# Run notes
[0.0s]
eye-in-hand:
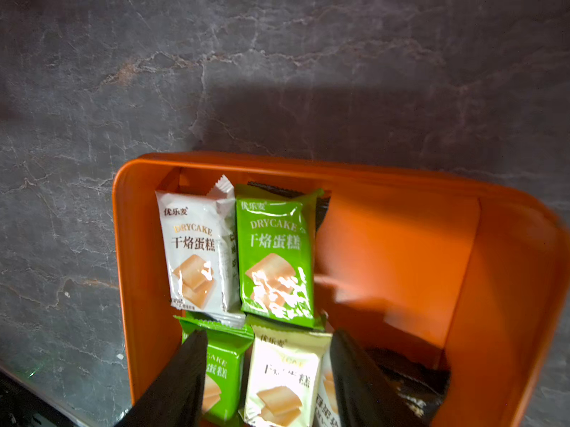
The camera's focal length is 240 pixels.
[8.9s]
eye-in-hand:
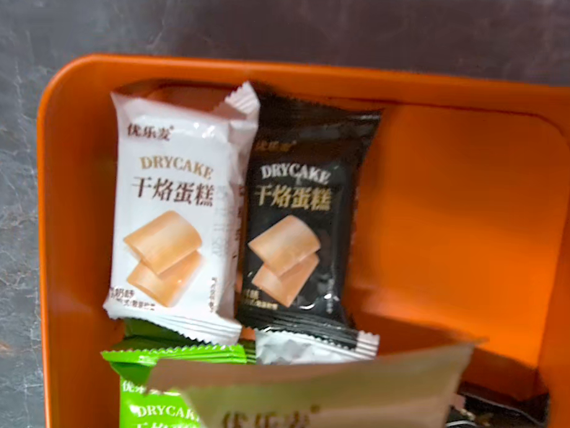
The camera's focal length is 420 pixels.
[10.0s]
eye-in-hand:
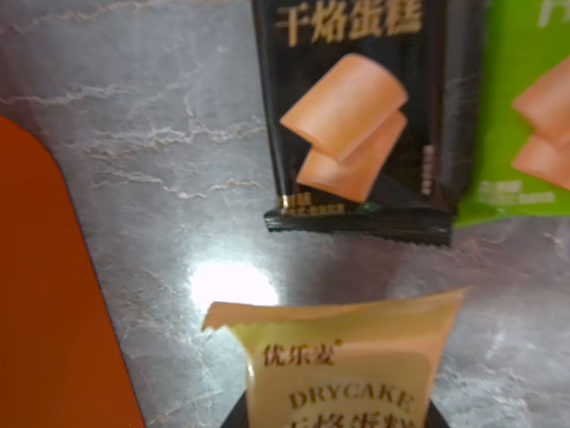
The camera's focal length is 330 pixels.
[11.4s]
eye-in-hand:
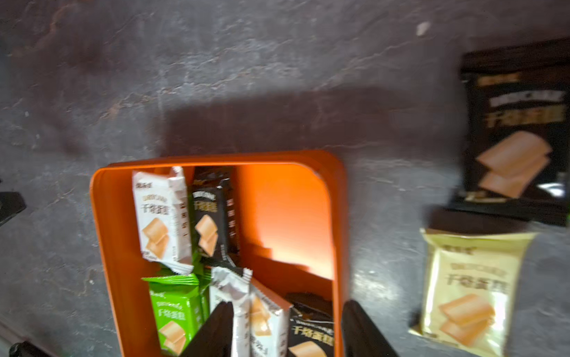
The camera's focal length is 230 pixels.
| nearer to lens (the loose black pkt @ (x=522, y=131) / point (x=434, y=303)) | the loose black pkt @ (x=522, y=131) |
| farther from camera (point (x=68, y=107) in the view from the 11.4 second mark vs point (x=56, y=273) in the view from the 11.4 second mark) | point (x=56, y=273) in the view from the 11.4 second mark |
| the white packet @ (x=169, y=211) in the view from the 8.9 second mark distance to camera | 0.157 metres |
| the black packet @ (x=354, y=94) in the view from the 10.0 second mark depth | 0.077 metres |
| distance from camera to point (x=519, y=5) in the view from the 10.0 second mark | 0.067 metres |
